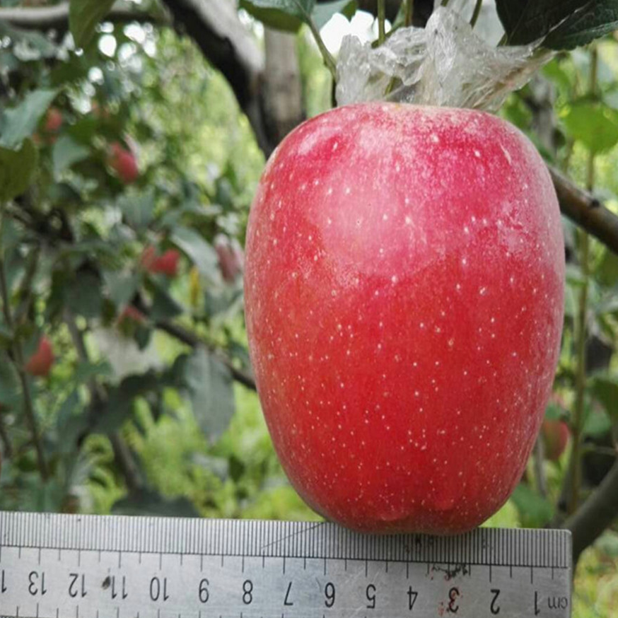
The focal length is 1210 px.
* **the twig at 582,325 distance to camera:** 46.9 centimetres
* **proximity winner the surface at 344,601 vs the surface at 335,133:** the surface at 335,133
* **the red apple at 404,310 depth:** 29.7 centimetres
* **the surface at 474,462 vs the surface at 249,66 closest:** the surface at 474,462
